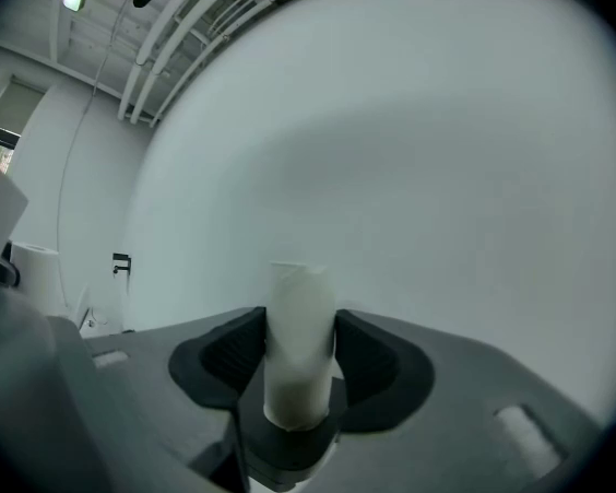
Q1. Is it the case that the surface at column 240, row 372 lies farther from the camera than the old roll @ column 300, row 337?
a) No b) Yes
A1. a) No

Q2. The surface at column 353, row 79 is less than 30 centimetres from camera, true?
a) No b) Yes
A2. b) Yes

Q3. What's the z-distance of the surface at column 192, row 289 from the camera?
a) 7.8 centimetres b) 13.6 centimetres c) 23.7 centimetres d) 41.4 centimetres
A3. c) 23.7 centimetres

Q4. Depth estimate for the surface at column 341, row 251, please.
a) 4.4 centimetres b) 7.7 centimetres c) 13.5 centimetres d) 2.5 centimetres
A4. c) 13.5 centimetres

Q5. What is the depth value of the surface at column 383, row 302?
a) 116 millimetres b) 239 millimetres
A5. a) 116 millimetres

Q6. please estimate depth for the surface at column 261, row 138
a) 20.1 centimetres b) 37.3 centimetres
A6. a) 20.1 centimetres

